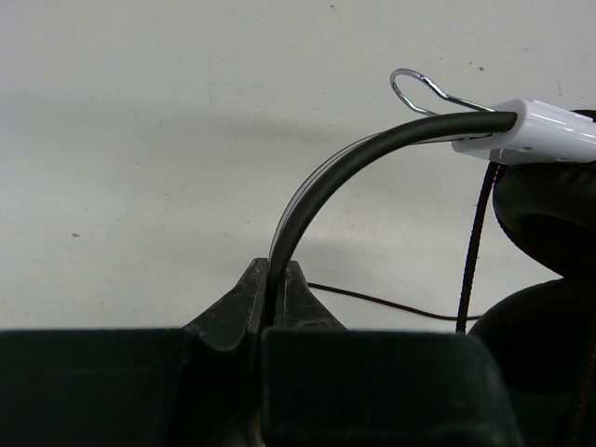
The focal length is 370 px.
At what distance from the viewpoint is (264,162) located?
16.72 inches

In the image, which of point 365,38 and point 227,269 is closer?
point 227,269

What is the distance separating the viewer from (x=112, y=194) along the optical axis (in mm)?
403

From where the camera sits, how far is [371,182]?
1.427 ft

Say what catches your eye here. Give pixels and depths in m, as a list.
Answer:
- white slider (549, 130): 0.124 m
- black cushion (549, 206): 0.143 m

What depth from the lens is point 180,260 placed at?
0.402 m

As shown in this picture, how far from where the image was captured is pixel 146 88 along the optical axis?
0.421m

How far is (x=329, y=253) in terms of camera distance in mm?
420

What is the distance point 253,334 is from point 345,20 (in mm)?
479

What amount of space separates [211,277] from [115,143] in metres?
0.187

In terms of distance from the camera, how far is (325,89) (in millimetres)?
443

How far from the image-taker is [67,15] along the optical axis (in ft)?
1.385

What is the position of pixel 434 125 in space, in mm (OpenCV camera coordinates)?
(50, -35, 126)

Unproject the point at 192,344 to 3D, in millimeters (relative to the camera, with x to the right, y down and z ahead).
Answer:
(-11, 13, 41)

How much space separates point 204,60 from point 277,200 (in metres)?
0.190

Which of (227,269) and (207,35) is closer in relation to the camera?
(227,269)

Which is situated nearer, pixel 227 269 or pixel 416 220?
pixel 227 269

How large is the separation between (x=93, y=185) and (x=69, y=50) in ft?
0.535
